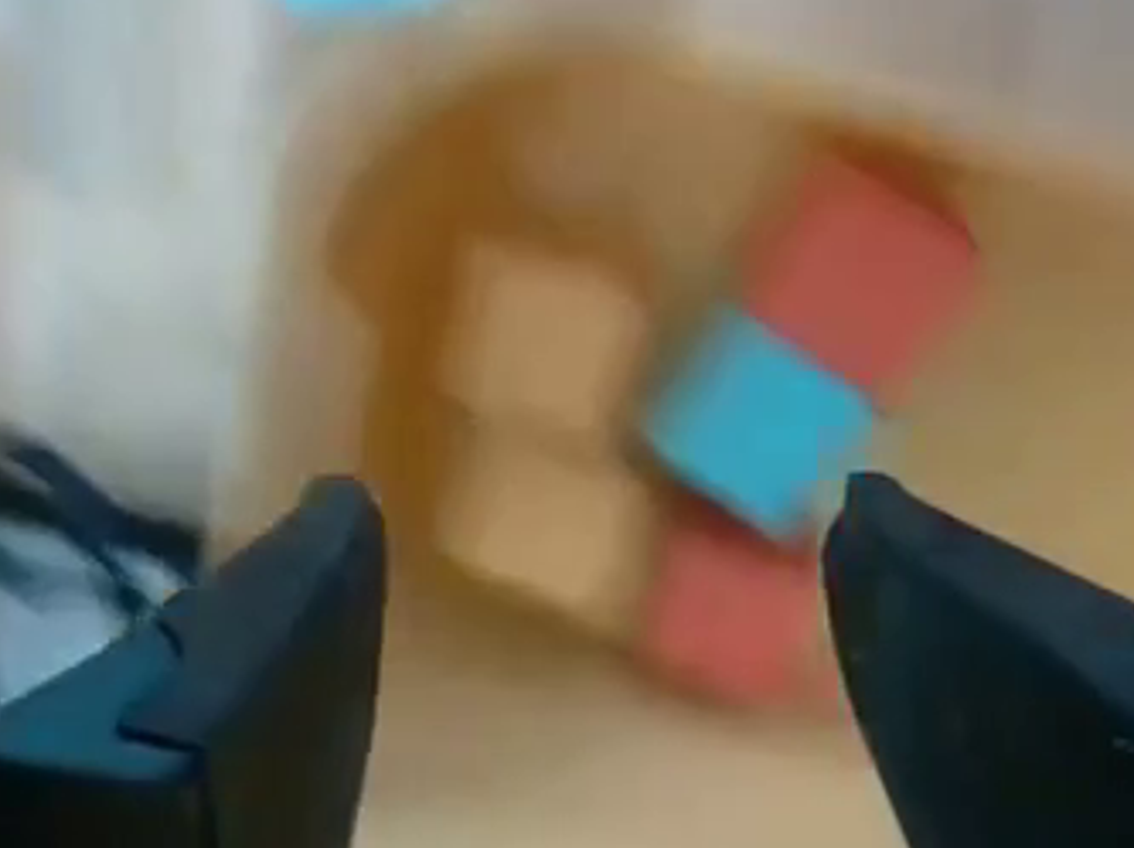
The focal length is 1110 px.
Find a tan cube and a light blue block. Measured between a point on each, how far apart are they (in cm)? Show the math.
Tan cube: pixel (546, 315), depth ≈ 22.7 cm
Light blue block: pixel (757, 420), depth ≈ 19.7 cm
Offset in the image plane ≈ 4.1 cm
Depth offset = 22.7 − 19.7 = 3.0 cm
Total distance = √(offset in the image plane² + depth offset²) = √(4.1² + 3.0²) = 5.1 cm
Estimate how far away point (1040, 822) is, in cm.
7.0
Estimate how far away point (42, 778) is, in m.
0.042
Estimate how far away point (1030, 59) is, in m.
0.199
